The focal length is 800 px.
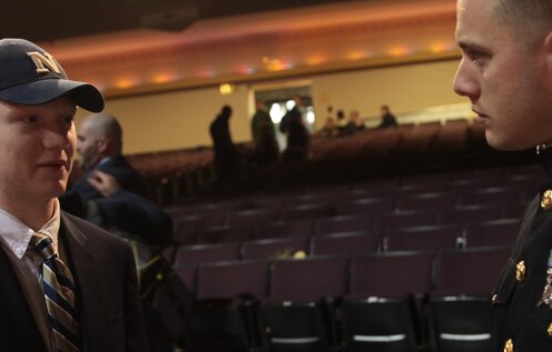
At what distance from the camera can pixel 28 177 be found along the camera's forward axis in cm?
143

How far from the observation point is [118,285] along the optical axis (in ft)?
5.21

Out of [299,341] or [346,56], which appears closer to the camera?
[299,341]

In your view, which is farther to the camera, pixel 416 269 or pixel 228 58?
pixel 228 58

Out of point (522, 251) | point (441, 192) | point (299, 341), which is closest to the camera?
point (522, 251)

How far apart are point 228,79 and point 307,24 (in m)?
2.64

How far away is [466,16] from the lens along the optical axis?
1066mm

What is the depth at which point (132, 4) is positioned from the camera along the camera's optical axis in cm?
1396

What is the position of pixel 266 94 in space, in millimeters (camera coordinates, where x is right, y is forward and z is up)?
(-260, 22228, 2201)

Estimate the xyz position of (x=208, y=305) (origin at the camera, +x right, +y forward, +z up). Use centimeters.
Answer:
(-47, 550, -90)

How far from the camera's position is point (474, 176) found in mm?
9889

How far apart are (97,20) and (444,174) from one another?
718cm

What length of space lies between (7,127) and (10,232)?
191 mm

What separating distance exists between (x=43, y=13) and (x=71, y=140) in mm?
12789

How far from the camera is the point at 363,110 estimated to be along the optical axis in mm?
21770

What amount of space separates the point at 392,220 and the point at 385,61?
14596 mm

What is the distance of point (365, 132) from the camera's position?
1920cm

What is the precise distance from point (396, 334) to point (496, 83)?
12.8 ft

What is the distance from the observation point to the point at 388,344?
4.75m

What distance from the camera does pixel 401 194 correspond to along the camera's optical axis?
28.7 feet

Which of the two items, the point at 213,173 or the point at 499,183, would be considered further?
the point at 213,173

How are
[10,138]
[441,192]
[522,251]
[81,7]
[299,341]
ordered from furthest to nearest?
[81,7]
[441,192]
[299,341]
[10,138]
[522,251]

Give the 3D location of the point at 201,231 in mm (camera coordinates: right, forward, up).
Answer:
(-765, 8268, -580)
